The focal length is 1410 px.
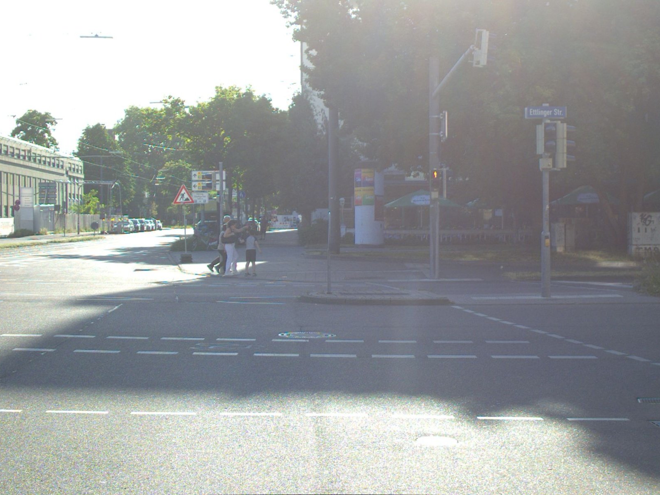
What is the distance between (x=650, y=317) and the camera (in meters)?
21.8

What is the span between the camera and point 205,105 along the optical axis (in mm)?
77804

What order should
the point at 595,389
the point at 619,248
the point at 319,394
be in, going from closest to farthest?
the point at 319,394, the point at 595,389, the point at 619,248

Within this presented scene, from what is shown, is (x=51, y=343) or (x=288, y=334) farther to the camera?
(x=288, y=334)

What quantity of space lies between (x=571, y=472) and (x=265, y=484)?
2096 mm

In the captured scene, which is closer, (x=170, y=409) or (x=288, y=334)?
(x=170, y=409)

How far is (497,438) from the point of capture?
1037cm

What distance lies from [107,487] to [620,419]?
199 inches

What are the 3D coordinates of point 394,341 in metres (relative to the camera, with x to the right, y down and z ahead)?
(0.83, 1.21, 18.34)

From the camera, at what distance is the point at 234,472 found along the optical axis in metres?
8.91

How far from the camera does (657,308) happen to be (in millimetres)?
23285

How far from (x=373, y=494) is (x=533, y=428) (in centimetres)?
307

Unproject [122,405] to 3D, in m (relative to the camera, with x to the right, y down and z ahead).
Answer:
(-1.76, 1.33, 11.96)

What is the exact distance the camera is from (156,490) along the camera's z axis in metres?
8.25

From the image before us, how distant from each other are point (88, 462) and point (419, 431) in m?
2.77

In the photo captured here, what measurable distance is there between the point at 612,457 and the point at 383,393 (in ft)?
11.8

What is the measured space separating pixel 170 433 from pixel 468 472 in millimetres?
2470

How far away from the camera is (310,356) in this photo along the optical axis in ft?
53.8

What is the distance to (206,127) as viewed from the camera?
7619 centimetres

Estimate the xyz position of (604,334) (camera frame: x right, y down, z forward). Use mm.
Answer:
(3746, 1182, 19309)

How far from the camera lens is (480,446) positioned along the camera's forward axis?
10074 millimetres

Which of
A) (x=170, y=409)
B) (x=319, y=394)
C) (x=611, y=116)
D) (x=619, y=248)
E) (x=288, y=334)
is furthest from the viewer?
(x=619, y=248)

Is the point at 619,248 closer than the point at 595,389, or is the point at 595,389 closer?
the point at 595,389
